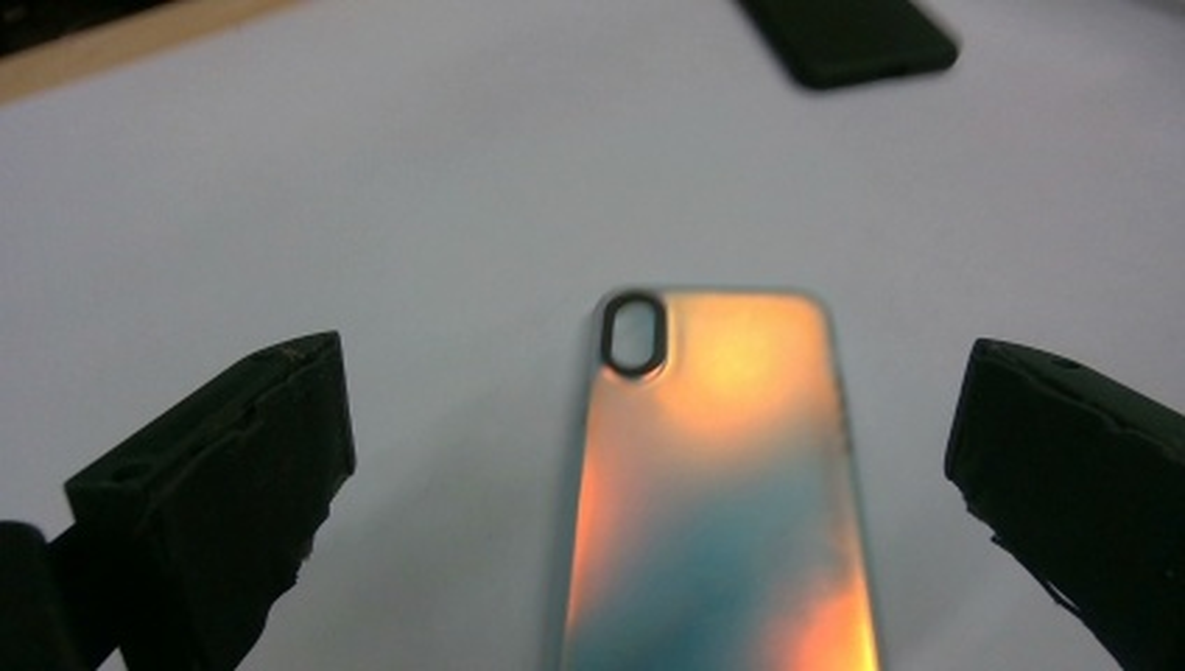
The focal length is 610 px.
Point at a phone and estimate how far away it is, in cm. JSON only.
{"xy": [716, 585], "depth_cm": 15.6}
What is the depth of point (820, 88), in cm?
26.5
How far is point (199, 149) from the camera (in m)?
0.262
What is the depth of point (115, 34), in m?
0.349
